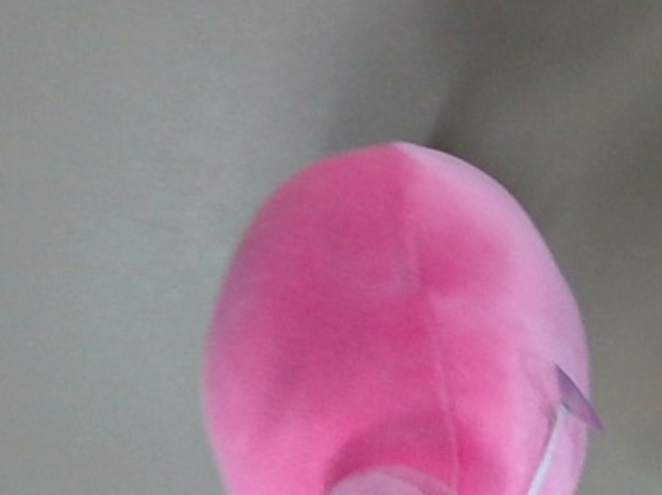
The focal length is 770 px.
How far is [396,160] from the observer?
278 millimetres

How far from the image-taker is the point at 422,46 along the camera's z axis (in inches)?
19.18

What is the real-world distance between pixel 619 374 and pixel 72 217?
1.482 ft

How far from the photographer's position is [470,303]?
23.6 centimetres

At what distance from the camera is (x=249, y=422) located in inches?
9.70

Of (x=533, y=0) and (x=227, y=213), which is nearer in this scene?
(x=533, y=0)

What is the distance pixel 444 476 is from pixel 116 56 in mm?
394

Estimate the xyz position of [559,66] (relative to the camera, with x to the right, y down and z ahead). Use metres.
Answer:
(0.144, -0.115, 0.482)

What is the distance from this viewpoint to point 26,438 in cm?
75.3

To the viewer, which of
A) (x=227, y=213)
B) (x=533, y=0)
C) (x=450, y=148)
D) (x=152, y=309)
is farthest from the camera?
(x=152, y=309)

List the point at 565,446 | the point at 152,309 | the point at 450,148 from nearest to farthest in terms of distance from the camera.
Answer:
the point at 565,446
the point at 450,148
the point at 152,309

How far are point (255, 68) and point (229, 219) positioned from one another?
11.9cm

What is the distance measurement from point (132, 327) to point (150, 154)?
0.166 meters

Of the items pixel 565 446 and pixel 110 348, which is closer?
pixel 565 446

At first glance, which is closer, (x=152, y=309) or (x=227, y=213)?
(x=227, y=213)

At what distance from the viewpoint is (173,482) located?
77.4 cm

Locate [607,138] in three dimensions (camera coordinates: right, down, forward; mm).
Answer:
(186, -75, 506)

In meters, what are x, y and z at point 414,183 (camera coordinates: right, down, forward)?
(0.029, -0.022, 0.266)

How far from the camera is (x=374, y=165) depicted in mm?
277

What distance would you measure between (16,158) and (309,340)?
39.6cm

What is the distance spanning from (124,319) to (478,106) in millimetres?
334

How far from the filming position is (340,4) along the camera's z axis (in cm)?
48.0

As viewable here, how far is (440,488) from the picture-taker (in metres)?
0.200
